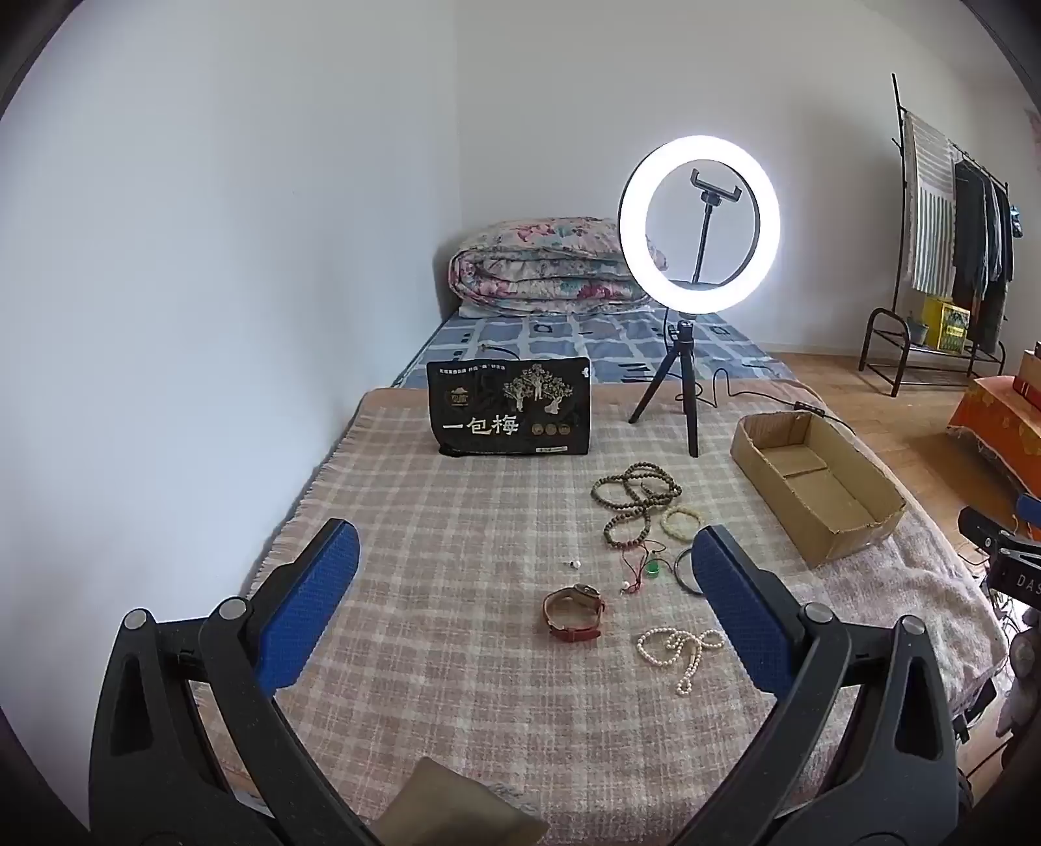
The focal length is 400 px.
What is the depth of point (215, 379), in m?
0.359
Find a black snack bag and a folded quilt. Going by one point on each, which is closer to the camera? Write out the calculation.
Black snack bag: at (511, 407), depth ≈ 58.2 cm
Folded quilt: at (547, 267), depth ≈ 128.3 cm
Depths: 58.2 < 128.3
Closer: black snack bag
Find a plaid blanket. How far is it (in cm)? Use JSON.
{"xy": [423, 521], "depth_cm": 48.0}
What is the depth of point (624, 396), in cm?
75.7
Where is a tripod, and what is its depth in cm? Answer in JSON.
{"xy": [690, 391], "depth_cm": 57.8}
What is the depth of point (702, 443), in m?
0.601
